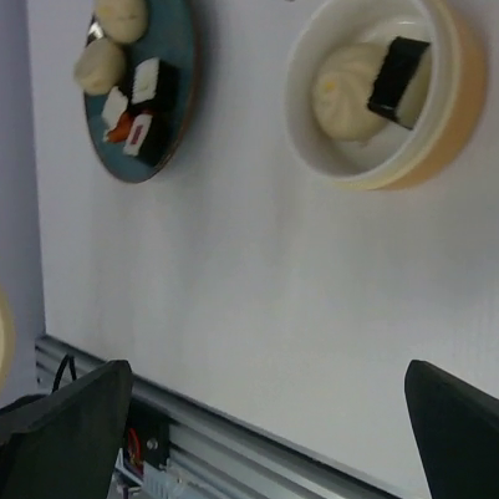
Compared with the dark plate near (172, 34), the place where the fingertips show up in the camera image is lower.
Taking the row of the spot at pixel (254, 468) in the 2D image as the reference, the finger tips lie above it.
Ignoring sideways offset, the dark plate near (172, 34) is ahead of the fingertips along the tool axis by 41.3 cm.
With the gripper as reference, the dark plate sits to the left.
